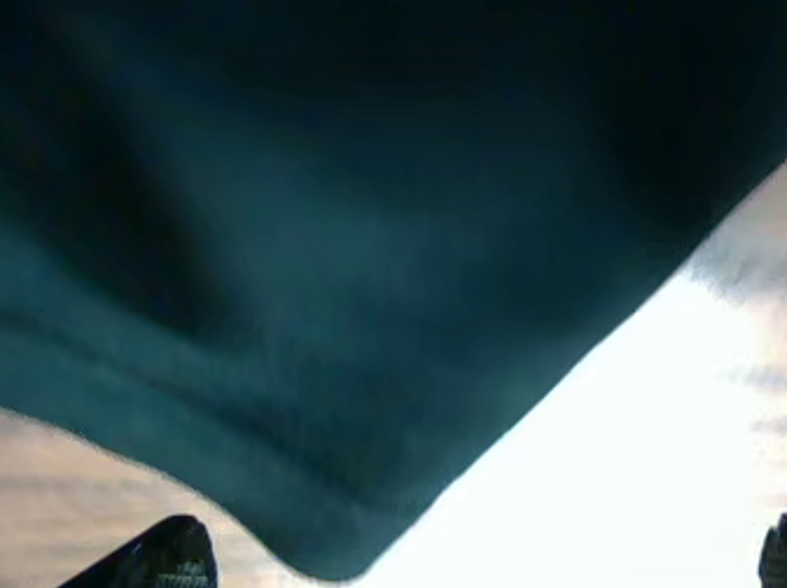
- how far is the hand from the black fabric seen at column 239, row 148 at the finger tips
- ~6.4 cm
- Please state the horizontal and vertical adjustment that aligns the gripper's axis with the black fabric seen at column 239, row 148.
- 3.4 cm left and 4.3 cm up
